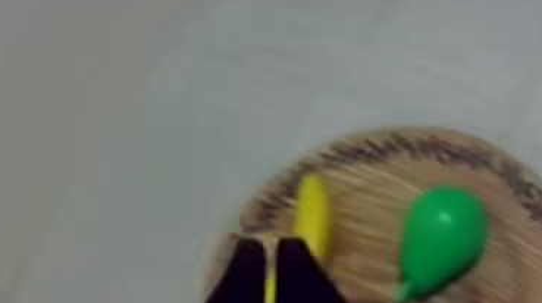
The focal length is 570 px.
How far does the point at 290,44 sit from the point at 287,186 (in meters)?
0.19

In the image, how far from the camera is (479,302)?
0.43 metres

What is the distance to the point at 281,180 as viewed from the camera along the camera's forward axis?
544 mm

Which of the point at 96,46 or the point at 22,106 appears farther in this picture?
the point at 96,46

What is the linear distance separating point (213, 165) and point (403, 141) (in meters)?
0.20

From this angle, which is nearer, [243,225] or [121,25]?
[243,225]

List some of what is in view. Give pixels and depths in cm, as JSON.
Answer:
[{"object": "pear", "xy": [444, 241], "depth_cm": 40.8}]

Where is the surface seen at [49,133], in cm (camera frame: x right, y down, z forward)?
(-24.8, -2.0, 60.2)

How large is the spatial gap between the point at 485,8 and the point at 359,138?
21.0 cm

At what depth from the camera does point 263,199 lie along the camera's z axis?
1.772ft

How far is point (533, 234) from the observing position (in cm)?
42.7

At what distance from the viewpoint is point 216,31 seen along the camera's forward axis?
70.7 cm

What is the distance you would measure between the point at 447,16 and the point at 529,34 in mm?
95

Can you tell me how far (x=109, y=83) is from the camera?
2.154ft

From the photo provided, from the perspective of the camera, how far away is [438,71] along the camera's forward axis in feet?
1.82

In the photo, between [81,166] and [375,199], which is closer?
[375,199]

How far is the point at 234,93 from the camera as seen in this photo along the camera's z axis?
25.25 inches

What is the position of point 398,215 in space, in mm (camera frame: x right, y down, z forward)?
(112, 56, 491)
